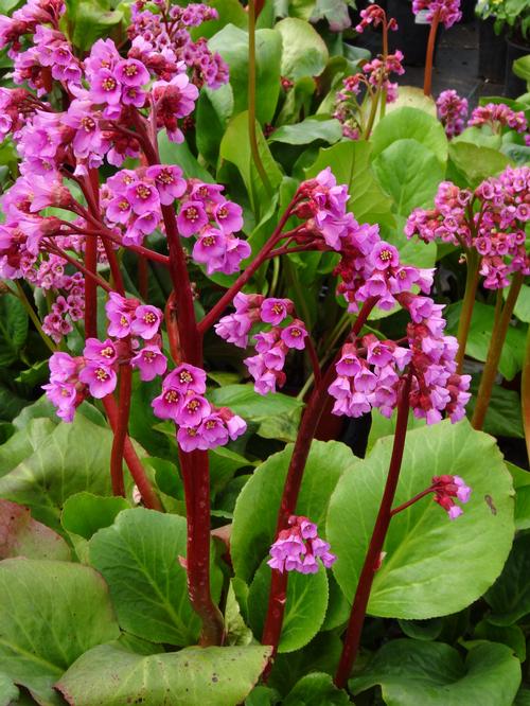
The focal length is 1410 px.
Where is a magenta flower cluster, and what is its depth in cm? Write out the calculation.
Position in the image: (355, 247)
Edges: (301, 184), (396, 303)
Size in pixels = √((396 − 301)² + (303 − 184)²) = 152 px
Physical size ≈ 7.6 cm
Depth = focal length × physical size ÷ size in pixels = 1410 × 7.6 ÷ 152 = 70.5 cm
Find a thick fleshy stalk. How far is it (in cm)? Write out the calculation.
Position in the image: (192, 458)
Edges: (141, 123), (209, 645)
Size in pixels = √((209 − 141)² + (645 − 123)²) = 526 px
Physical size ≈ 28.9 cm
Depth = focal length × physical size ÷ size in pixels = 1410 × 28.9 ÷ 526 = 77.5 cm
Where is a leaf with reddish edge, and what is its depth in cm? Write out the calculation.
Position in the image: (163, 676)
Edges: (55, 685), (263, 668)
Size in pixels = √((263 − 55)² + (685 − 668)²) = 209 px
Physical size ≈ 11.6 cm
Depth = focal length × physical size ÷ size in pixels = 1410 × 11.6 ÷ 209 = 78.3 cm
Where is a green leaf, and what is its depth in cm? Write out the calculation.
Position in the image: (424, 525)
Edges: (369, 612), (486, 436)
Size in pixels = √((486 − 369)² + (612 − 436)²) = 211 px
Physical size ≈ 13.8 cm
Depth = focal length × physical size ÷ size in pixels = 1410 × 13.8 ÷ 211 = 92.2 cm
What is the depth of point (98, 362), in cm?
67.5
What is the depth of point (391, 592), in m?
0.925
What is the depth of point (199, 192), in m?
0.684
